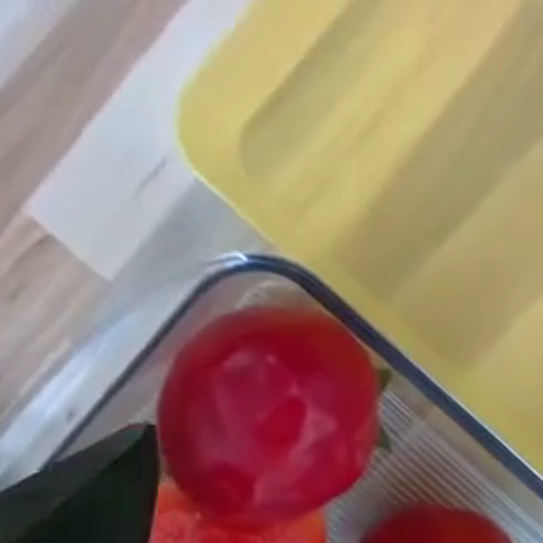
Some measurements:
| breadth of the red tomato at pixel <267, 420> | 6 centimetres |
